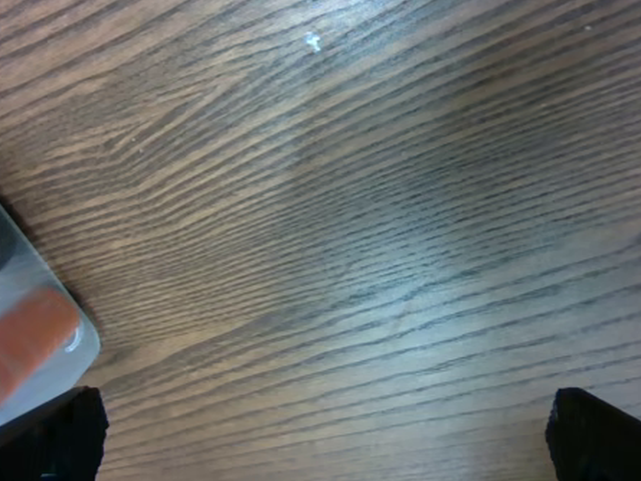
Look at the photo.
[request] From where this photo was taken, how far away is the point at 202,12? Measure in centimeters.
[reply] 14.9cm
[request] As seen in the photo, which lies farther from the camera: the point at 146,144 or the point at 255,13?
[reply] The point at 146,144
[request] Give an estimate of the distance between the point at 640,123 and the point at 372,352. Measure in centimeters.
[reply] 12.7cm
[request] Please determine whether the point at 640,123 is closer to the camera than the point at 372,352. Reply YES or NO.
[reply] YES
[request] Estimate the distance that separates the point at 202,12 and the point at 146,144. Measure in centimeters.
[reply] 5.4cm
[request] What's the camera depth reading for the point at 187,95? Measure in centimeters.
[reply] 16.3cm
